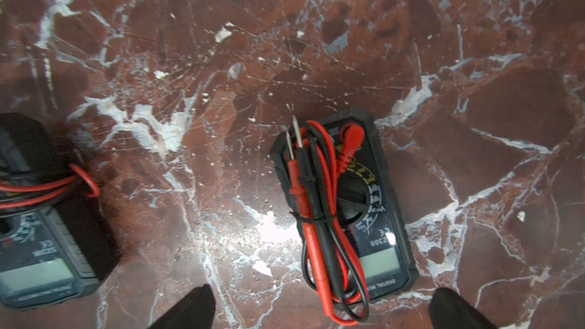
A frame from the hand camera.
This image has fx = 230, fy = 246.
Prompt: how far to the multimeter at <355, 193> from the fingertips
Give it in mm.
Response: 62 millimeters

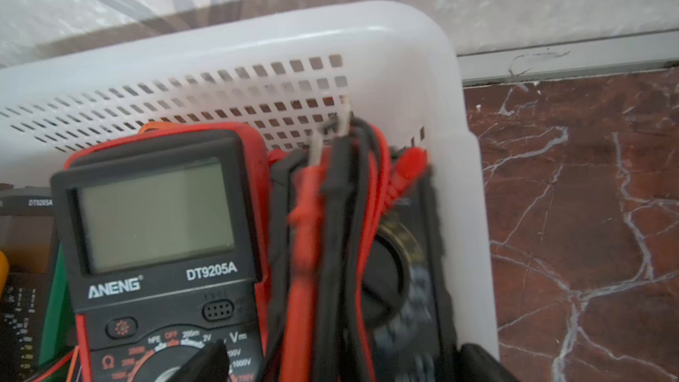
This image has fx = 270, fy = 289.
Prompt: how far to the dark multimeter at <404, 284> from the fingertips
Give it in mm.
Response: 32 millimeters

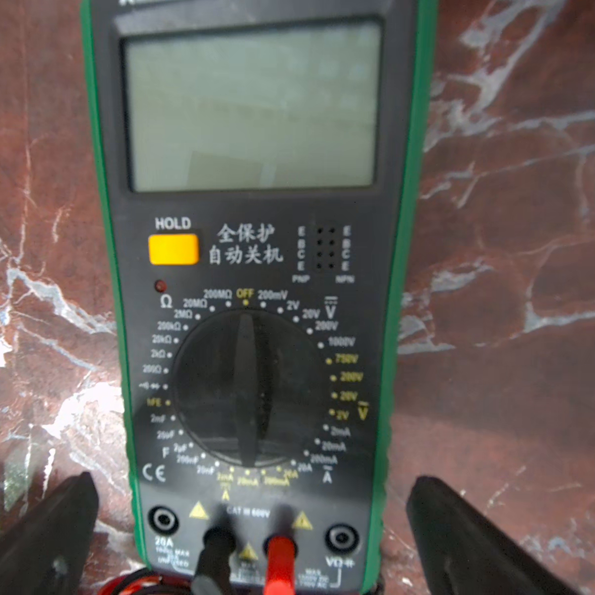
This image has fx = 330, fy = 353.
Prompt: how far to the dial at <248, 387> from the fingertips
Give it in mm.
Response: 28 millimeters

